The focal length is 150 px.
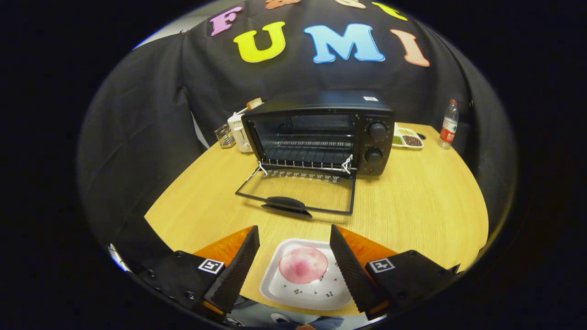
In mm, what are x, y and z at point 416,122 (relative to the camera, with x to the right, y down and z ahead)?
(611, -289, 552)

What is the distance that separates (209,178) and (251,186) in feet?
0.679

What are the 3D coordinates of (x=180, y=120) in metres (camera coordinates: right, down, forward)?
(-0.780, -0.390, 0.724)

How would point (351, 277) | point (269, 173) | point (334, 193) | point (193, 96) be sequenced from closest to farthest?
point (351, 277), point (334, 193), point (269, 173), point (193, 96)

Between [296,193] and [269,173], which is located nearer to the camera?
[296,193]

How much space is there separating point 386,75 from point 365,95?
1.270 ft

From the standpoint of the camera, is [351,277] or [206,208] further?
[206,208]

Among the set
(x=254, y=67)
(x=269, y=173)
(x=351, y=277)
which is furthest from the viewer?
(x=254, y=67)

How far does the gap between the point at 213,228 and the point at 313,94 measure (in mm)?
498

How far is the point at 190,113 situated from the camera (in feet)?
2.587

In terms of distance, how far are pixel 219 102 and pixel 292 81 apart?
491 mm

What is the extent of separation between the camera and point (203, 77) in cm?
62.5

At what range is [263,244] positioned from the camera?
0.256 m

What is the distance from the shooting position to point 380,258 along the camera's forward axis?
7.2 cm

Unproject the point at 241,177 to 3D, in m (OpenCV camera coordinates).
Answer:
(-0.172, 0.023, 0.442)

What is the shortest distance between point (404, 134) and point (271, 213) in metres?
0.535

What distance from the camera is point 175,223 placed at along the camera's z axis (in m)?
0.331

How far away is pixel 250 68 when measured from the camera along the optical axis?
583 millimetres

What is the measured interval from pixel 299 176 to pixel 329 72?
57.0 centimetres

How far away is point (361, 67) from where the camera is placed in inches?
18.42

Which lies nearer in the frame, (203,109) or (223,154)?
(223,154)

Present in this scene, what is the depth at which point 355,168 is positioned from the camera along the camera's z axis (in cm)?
32.0

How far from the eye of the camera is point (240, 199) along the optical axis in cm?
37.1
